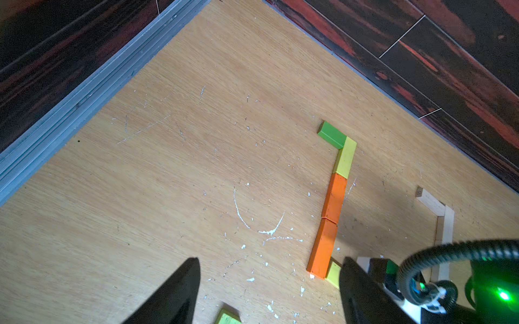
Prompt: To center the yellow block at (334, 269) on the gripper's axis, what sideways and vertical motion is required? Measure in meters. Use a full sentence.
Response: To line the gripper up with the yellow block at (334, 269) in its own frame, it should move 0.119 meters to the right and 0.209 meters down.

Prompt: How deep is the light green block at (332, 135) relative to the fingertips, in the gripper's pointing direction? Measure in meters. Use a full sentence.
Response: Along the gripper's pointing direction, the light green block at (332, 135) lies ahead of the fingertips by 0.310 meters.

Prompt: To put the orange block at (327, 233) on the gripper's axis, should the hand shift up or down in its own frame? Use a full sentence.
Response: For pointing at the orange block at (327, 233), the required vertical shift in the gripper frame is down.

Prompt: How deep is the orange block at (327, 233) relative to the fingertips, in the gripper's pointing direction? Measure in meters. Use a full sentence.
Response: Along the gripper's pointing direction, the orange block at (327, 233) lies ahead of the fingertips by 0.175 meters.

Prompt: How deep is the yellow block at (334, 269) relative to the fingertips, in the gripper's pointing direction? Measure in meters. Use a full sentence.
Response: Along the gripper's pointing direction, the yellow block at (334, 269) lies ahead of the fingertips by 0.143 meters.

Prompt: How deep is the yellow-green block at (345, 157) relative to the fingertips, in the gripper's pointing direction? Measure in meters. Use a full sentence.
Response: Along the gripper's pointing direction, the yellow-green block at (345, 157) lies ahead of the fingertips by 0.288 meters.

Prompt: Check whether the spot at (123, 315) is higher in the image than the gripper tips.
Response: No.

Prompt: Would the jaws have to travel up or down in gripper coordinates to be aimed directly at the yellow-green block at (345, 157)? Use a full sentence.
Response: To aim directly at the yellow-green block at (345, 157), the end effector must shift, in its own frame, down.

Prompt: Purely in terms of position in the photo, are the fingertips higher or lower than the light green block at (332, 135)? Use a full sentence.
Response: In the photo, the fingertips appear lower than the light green block at (332, 135).

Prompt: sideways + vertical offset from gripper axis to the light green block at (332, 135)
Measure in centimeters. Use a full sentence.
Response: The sideways and vertical offset from the gripper's axis to the light green block at (332, 135) is 14.3 centimeters to the right and 3.7 centimeters down.

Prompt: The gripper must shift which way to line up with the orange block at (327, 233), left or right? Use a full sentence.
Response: To reach the orange block at (327, 233), the hand has to go right.

